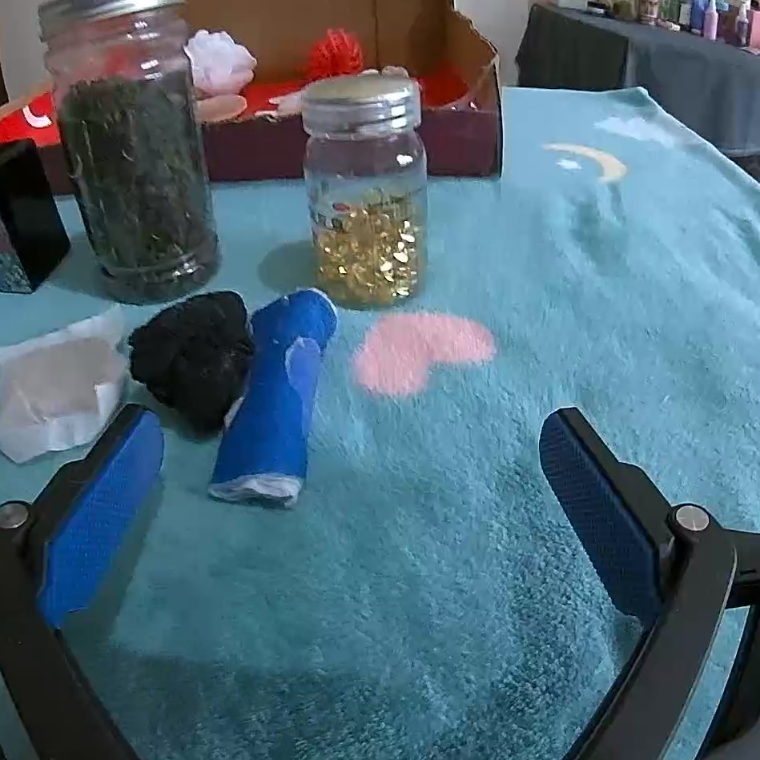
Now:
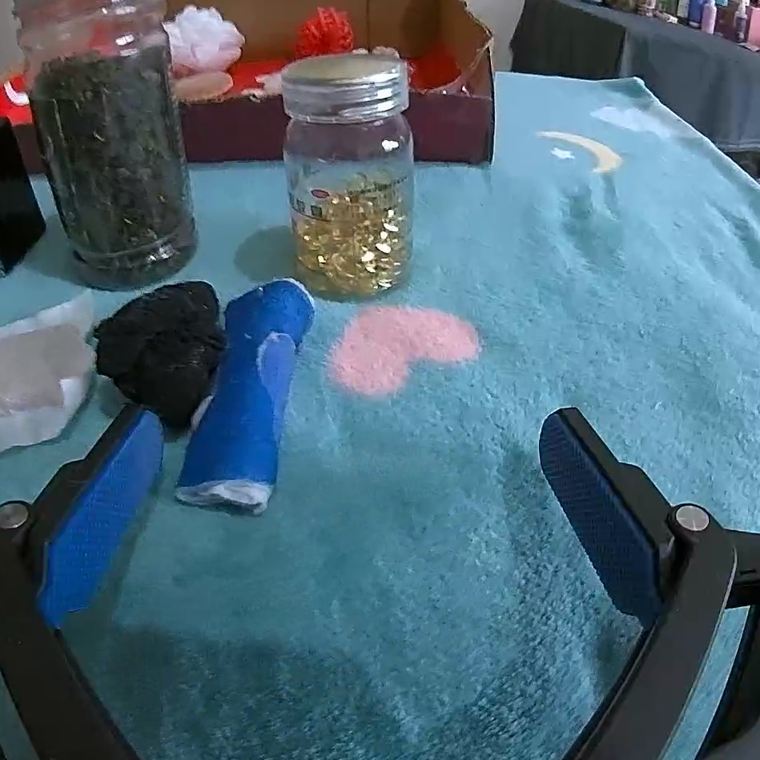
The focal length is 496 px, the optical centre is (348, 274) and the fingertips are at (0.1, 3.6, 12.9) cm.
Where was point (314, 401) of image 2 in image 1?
[338, 401]
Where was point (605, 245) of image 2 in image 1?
[612, 250]
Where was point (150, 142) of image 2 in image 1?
[175, 161]
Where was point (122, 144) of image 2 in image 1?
[149, 163]
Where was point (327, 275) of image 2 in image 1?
[348, 285]
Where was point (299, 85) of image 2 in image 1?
[317, 104]
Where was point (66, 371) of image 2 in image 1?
[100, 378]
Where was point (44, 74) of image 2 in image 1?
[71, 97]
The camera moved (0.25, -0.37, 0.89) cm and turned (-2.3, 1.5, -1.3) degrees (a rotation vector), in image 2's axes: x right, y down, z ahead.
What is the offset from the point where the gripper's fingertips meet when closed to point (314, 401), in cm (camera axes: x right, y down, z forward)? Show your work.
Same point in image 1: (338, 401)
Lens distortion: small
With the camera's turn undone = (338, 401) rotated by (2.3, -1.5, 1.3) degrees = (323, 380)
Disparity in y = 380 − 401 = -21 px
Pixels from centre = 380 − 274 = 106 px
Depth = (focal length × move down − pixels from centre × move ahead) / disparity = (496 × (-0.37) − 106 × 0.89) / (-21) = (-183.52 − 94.34) / (-21) = -277.86 / (-21) = 13.2 cm
Right of the camera = (x − centre x) × depth / focal length = (314 − 348) × 13.2 / 496 = -0.9 cm
Down from the camera = (y − centre y) × depth / focal length = (401 − 274) × 13.2 / 496 = 3.4 cm
From the fingertips = (right, down, depth) − fingertips = (-0.9, 3.4, 13.2) − (0.1, 3.6, 12.9) = (-1.0, -0.2, 0.3) cm
Between the fingers? yes
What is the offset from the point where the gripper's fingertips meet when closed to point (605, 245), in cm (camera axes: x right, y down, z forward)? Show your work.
Same point in image 1: (612, 250)
Lens distortion: too large to triangulate
Depth ≈ 19.9 cm
Right of the camera ≈ 11.4 cm
Down from the camera ≈ -1.3 cm
From the fingertips = (right, down, depth) − fingertips = (11.4, -1.3, 19.9) − (0.1, 3.6, 12.9) = (11.3, -4.9, 7.0) cm
Between the fingers? no
